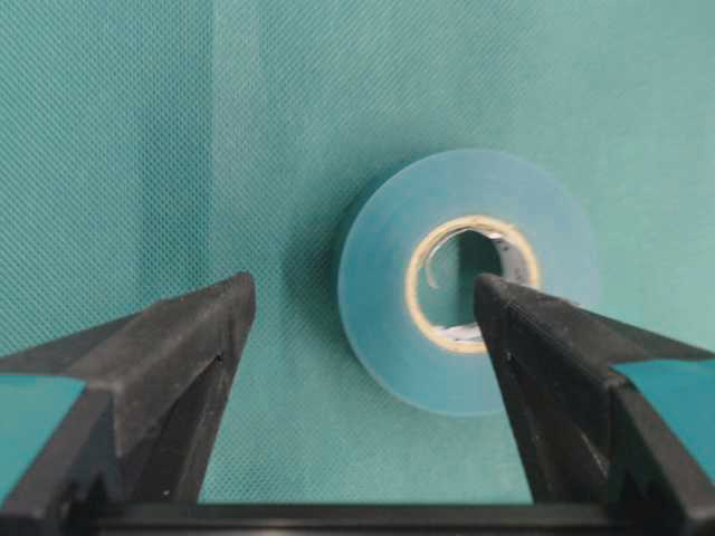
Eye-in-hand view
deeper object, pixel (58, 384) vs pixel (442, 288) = pixel (442, 288)
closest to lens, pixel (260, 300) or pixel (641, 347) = pixel (641, 347)
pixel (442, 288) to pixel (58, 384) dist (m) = 0.129
